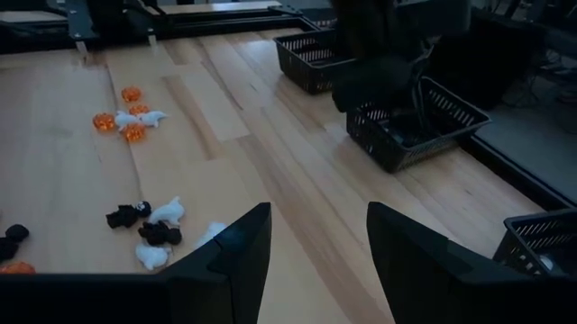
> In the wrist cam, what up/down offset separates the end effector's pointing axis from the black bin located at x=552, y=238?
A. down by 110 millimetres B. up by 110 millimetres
A
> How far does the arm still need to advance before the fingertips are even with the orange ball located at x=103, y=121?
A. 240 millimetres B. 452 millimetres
A
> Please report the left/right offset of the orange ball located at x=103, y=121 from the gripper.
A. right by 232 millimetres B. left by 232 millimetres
B
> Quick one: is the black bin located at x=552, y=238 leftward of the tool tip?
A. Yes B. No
B
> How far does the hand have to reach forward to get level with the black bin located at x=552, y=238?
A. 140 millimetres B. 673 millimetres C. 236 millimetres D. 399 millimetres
A
